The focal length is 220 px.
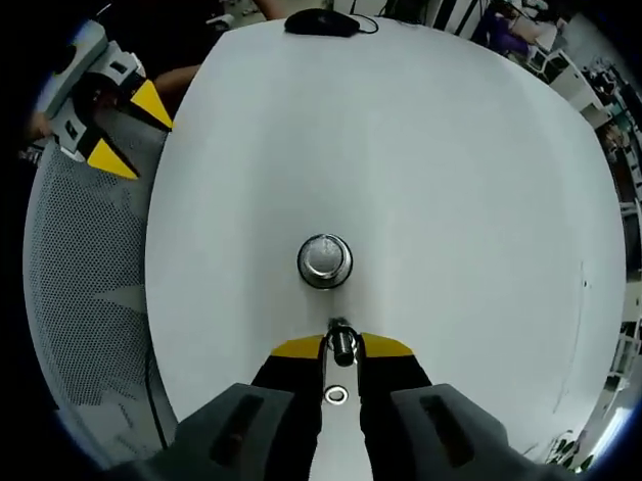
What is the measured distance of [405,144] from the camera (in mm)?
168

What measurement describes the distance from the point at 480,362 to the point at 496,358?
0.023m

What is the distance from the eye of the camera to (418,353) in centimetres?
14.2

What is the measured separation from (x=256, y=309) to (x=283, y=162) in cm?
12.0

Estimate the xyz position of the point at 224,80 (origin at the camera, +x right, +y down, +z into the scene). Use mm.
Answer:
(-125, -200, 194)

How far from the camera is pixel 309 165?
6.61 inches

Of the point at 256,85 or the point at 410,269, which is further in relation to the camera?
the point at 256,85

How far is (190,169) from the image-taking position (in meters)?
0.174

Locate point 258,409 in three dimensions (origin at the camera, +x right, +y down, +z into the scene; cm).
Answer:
(-1.9, 4.9, 4.7)

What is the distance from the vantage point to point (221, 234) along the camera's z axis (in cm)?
16.3

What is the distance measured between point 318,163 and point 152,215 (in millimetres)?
174

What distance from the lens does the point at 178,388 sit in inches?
5.64

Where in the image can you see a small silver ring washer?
[335,394]

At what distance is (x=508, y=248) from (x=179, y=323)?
317 millimetres

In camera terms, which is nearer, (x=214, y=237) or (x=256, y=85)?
(x=214, y=237)

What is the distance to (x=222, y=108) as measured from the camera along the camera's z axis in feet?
0.606

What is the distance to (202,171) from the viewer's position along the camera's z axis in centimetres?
17.3
